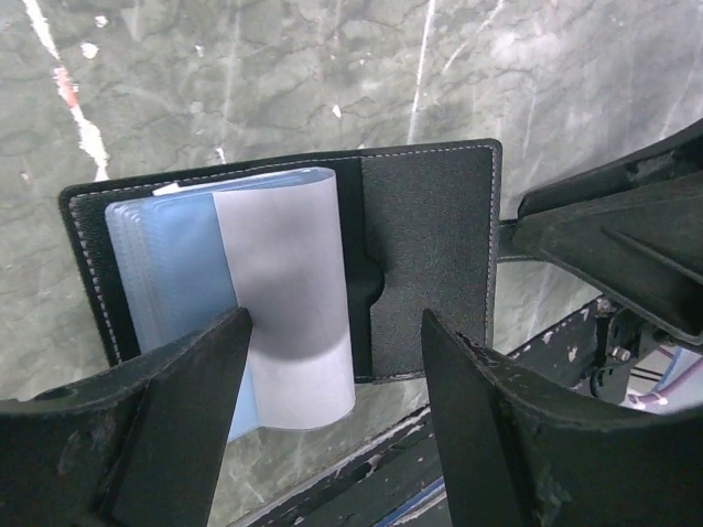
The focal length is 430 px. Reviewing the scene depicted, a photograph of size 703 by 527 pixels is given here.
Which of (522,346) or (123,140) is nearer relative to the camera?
(123,140)

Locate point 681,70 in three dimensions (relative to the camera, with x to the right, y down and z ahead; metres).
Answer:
(0.216, -0.127, 0.281)

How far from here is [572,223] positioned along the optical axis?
0.18 metres

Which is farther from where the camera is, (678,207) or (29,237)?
(678,207)

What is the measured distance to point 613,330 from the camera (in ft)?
1.04

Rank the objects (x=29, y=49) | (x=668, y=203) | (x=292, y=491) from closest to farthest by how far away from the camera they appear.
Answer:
1. (x=29, y=49)
2. (x=668, y=203)
3. (x=292, y=491)

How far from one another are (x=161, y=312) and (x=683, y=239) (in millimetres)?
190

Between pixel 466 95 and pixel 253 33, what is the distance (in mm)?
100

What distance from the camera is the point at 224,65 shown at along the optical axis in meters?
0.14

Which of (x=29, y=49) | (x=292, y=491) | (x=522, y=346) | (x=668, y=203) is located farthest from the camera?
(x=522, y=346)

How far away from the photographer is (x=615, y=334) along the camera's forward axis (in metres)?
0.32

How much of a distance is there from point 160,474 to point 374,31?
159mm

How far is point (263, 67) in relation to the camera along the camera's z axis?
0.15 metres

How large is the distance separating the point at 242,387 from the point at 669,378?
1.452 ft

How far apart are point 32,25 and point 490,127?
17.9 centimetres

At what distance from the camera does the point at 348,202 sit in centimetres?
16.3

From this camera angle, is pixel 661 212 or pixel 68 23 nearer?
pixel 68 23

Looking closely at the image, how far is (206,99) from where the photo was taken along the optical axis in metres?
0.14

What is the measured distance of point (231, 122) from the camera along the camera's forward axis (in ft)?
0.48

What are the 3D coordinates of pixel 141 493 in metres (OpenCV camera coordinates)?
(-0.039, 0.042, 0.078)

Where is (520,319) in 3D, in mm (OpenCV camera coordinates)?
(105, 34, 266)

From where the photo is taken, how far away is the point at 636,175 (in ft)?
0.62

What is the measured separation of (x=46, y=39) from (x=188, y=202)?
0.182ft
